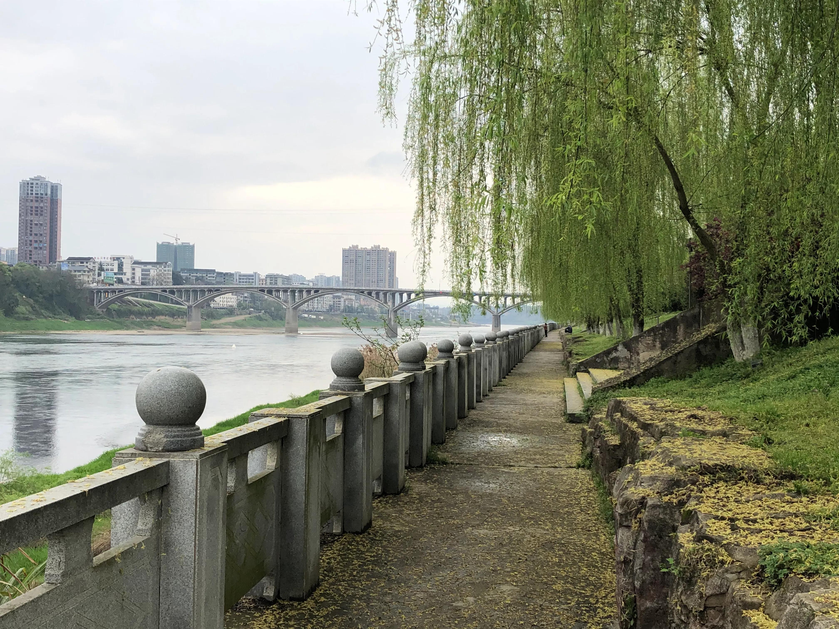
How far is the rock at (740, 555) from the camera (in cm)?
287.5
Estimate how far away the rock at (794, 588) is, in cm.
247.9
